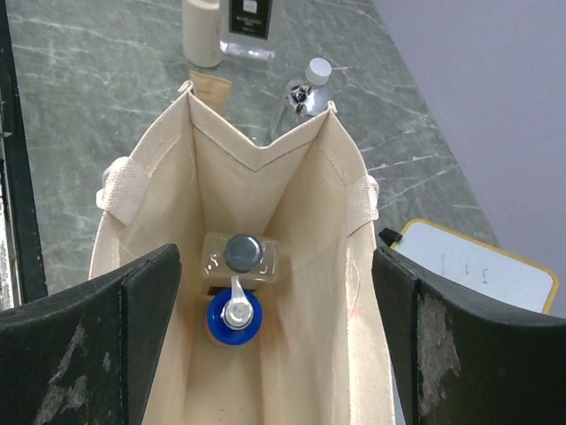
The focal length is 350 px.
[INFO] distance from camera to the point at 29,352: 2.4 in
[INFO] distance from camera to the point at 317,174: 12.2 in
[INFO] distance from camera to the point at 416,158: 25.8 in
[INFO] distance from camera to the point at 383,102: 27.0 in
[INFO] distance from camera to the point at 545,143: 20.8 in
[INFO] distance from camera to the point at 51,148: 19.3 in
